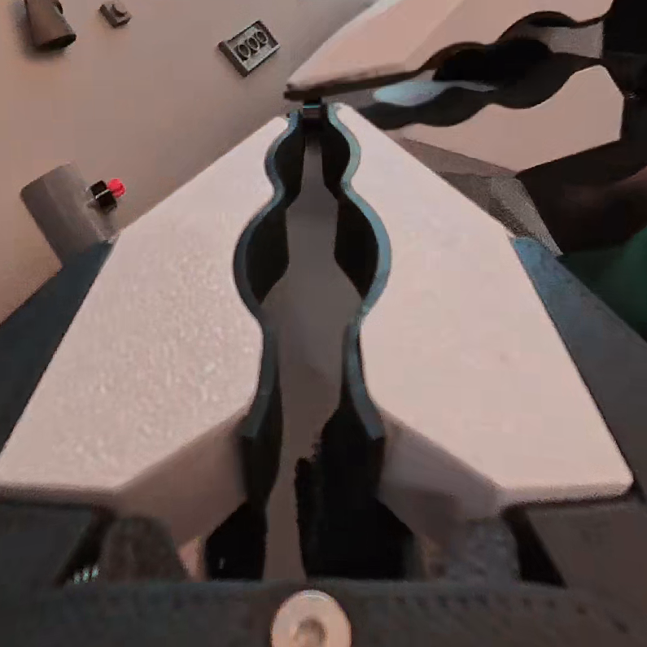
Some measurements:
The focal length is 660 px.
the depth at the spot at pixel x=177, y=376?
A) 4 centimeters
B) 2 centimeters
C) 8 centimeters
C
Camera distance of the spot at pixel x=108, y=521?
A) 30 centimeters
B) 3 centimeters
C) 14 centimeters
D) 7 centimeters
D
Is the spot at pixel x=290, y=124 more in the foreground than the spot at pixel x=592, y=329?
A) No
B) Yes
A
Can you tell how far the spot at pixel x=272, y=404 is from the camera?
A) 4 centimeters
B) 8 centimeters
C) 2 centimeters
B
